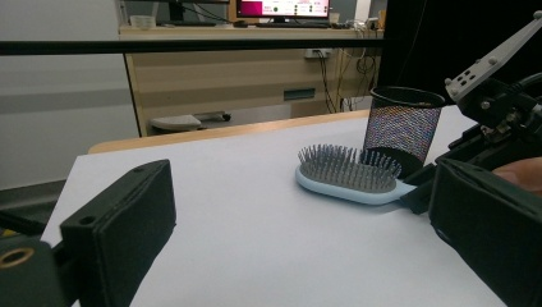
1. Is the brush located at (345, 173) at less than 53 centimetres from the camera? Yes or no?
yes
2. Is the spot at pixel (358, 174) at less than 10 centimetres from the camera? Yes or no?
no
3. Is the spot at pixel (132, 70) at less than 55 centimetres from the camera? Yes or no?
no
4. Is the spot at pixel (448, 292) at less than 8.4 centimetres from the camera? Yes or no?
no
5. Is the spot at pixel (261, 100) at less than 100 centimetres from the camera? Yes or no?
no
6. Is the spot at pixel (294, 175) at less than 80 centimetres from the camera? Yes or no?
yes
